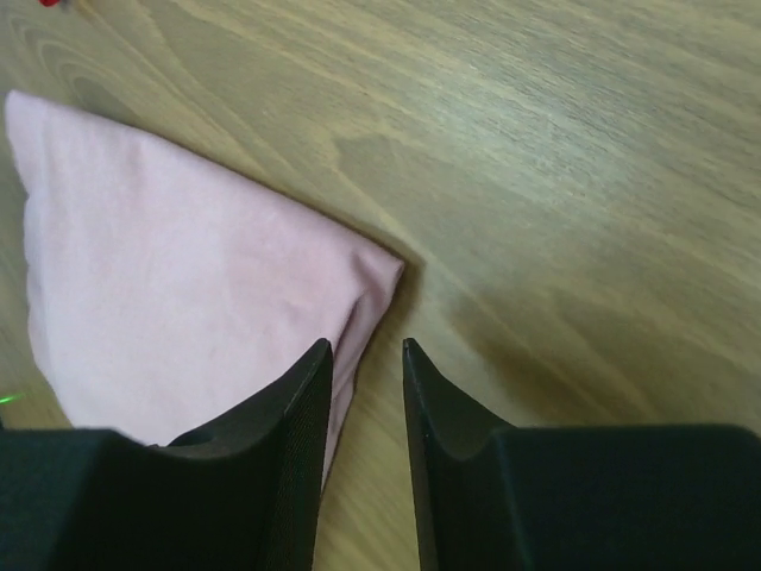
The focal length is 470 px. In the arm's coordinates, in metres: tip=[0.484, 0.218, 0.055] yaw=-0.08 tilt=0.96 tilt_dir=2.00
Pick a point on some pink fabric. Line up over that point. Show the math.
Pink fabric: pixel (183, 282)
Going straight down, the gripper lands at: (424, 332)
Error right in the picture ≈ -0.128 m
Error up in the picture ≈ 0.016 m
Picture right, in the arm's axes = (cos(yaw), sin(yaw)) = (cos(-0.08), sin(-0.08)) = (0.997, -0.080)
Picture up, in the arm's axes = (-sin(yaw), cos(yaw)) = (0.080, 0.997)
Move = error right × picture right + error up × picture up = -0.128 × (0.997, -0.080) + 0.016 × (0.080, 0.997) = (-0.126, 0.026) m
New position = tip + move = (0.484, 0.218) + (-0.126, 0.026) = (0.358, 0.244) m
Distance to move = √((-0.126)² + 0.026²) = 0.129 m
Lined up to begin with (within 0.02 m)? 0.129 ≥ 0.02, so no
